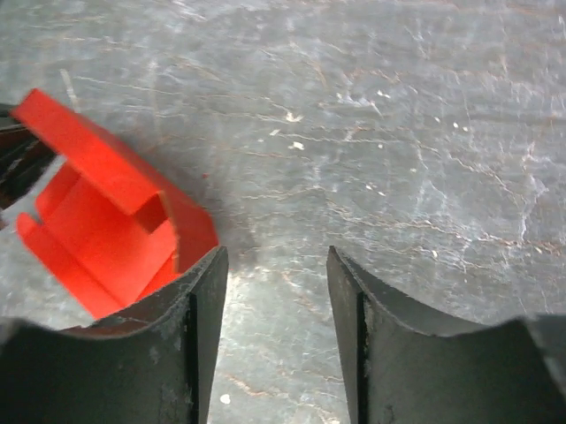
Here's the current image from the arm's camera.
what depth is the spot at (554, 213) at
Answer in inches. 9.1
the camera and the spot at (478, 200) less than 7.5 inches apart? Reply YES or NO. NO
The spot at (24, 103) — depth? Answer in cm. 23.1
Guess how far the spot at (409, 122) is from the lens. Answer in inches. 10.2
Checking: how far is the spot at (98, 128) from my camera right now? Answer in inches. 10.1
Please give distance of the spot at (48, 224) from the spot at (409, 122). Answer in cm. 31.9
